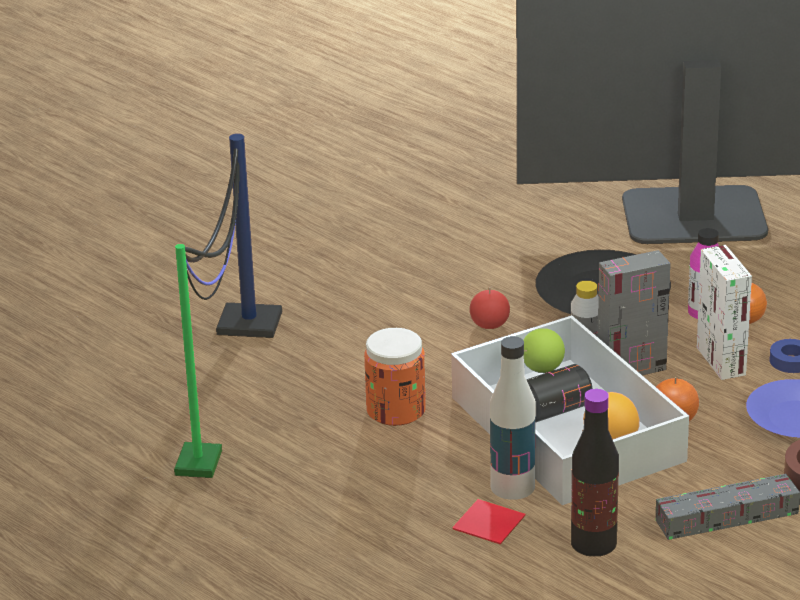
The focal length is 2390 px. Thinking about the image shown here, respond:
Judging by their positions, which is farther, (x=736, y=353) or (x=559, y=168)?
(x=559, y=168)

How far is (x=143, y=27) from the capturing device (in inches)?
178.13

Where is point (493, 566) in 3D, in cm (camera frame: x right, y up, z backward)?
(12.1, -34.4, -308.7)

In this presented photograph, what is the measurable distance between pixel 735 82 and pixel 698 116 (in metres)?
0.078

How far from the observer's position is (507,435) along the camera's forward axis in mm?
3156

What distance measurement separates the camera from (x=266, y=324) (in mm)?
3577

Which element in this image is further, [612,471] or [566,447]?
[566,447]

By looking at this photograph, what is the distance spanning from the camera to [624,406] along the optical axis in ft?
10.689

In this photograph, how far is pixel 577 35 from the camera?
3.676 meters

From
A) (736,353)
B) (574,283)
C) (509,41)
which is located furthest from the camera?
(509,41)

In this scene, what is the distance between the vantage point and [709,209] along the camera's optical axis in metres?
3.810

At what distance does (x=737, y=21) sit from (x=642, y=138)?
0.793 feet

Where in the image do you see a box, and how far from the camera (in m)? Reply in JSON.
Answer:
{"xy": [723, 312], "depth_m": 3.388}

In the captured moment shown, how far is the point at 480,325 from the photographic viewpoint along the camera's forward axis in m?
3.561

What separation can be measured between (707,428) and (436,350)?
0.434 m

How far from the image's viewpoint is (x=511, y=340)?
3118mm

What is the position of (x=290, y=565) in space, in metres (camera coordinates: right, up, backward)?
(-0.142, -0.344, -3.100)

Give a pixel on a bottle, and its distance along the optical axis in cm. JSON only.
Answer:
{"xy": [595, 481], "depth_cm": 303.6}

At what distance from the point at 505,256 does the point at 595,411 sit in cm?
79.3
